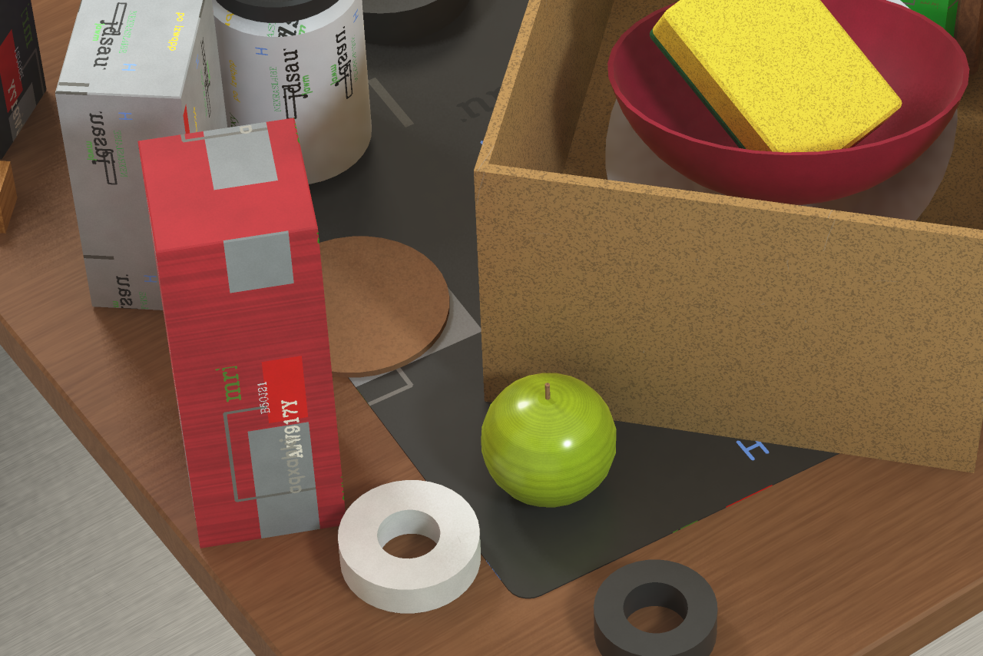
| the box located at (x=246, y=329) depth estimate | 5 ft |
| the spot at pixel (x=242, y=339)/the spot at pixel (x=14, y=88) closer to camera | The spot at pixel (x=242, y=339) |
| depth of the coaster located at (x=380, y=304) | 6 ft |
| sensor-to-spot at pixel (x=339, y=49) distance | 6 ft |
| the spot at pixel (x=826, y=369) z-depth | 5 ft |
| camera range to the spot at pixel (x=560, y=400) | 5 ft |
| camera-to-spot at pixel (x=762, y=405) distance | 5 ft |
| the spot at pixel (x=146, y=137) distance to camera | 5 ft |
